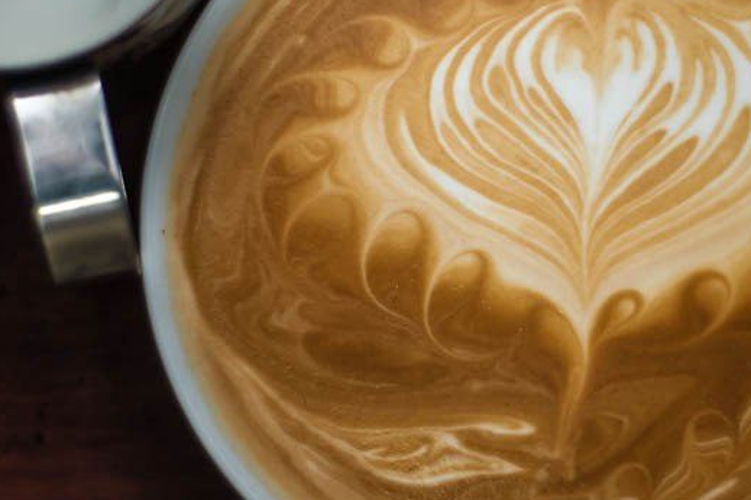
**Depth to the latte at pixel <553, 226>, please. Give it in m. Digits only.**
0.238

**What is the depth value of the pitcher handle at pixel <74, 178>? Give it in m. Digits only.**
0.211

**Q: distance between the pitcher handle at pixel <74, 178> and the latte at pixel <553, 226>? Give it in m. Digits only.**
0.066

